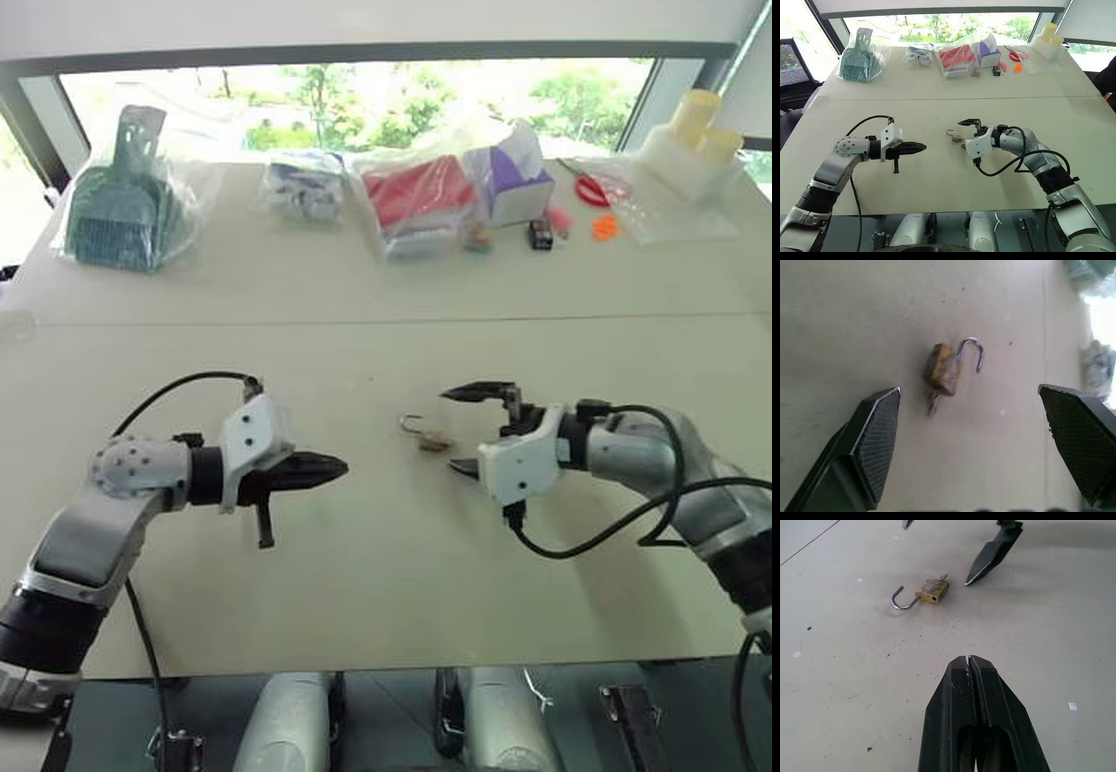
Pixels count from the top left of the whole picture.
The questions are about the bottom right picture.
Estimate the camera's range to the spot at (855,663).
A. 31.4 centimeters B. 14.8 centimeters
B.
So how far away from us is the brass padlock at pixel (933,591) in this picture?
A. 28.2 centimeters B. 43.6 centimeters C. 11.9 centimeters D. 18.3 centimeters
D.
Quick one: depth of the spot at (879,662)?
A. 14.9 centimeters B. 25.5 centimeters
A.
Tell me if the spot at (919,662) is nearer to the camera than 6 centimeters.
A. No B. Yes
A.
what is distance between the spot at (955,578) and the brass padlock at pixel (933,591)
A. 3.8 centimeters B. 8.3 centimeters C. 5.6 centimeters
A.
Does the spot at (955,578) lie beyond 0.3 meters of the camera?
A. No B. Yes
A.
